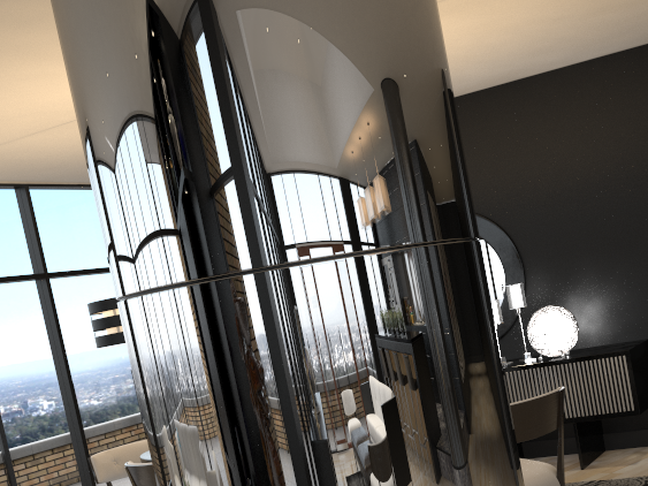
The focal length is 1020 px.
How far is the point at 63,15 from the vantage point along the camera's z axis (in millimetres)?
1792

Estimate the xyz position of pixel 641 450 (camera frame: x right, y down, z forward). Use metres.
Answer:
(2.22, 1.44, 6.85)

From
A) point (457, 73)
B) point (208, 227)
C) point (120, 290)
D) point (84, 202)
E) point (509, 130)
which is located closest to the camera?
point (208, 227)

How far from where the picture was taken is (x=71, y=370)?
8.11m

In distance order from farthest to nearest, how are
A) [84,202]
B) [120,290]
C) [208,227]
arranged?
[84,202] → [120,290] → [208,227]

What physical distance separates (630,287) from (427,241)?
5517mm

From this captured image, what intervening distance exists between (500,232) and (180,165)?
5976 millimetres

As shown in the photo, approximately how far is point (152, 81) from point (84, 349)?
22.5 ft

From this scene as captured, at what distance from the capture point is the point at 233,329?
65.4 inches

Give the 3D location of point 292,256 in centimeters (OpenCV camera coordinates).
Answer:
(-5, 2, 169)

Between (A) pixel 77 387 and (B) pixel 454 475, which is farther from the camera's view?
(A) pixel 77 387

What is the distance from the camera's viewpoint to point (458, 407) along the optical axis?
1.84 m

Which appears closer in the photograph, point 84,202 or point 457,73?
point 457,73

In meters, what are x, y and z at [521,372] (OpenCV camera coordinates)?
(1.34, 0.87, 6.80)

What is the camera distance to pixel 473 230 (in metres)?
2.06

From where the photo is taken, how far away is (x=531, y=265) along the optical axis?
7372 mm

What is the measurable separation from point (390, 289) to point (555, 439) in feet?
19.5

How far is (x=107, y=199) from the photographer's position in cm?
176

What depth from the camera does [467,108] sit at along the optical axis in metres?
7.58

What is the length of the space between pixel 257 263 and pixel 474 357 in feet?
1.65

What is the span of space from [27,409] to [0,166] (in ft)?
5.82

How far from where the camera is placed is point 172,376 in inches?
66.6

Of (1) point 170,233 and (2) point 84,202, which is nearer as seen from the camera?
(1) point 170,233
